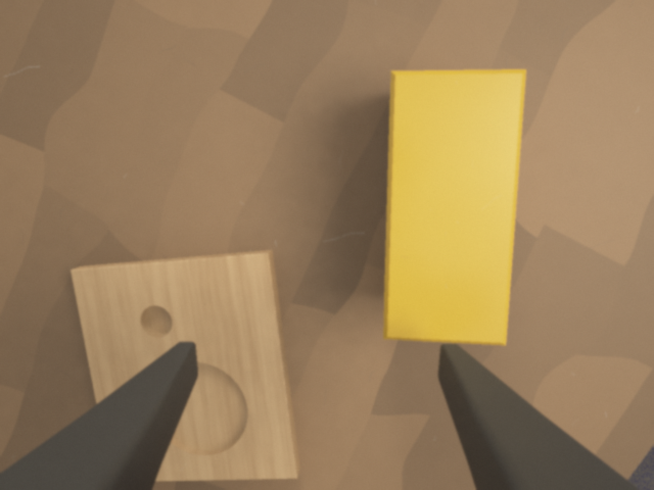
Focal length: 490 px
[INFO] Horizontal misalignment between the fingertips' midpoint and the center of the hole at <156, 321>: 9cm
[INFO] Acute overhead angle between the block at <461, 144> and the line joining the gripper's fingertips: 90 degrees
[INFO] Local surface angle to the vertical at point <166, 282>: 90 degrees
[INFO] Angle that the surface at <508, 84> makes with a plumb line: 90 degrees
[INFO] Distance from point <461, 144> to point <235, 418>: 17cm
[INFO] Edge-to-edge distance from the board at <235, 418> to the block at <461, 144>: 5cm
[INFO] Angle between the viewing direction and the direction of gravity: 12 degrees
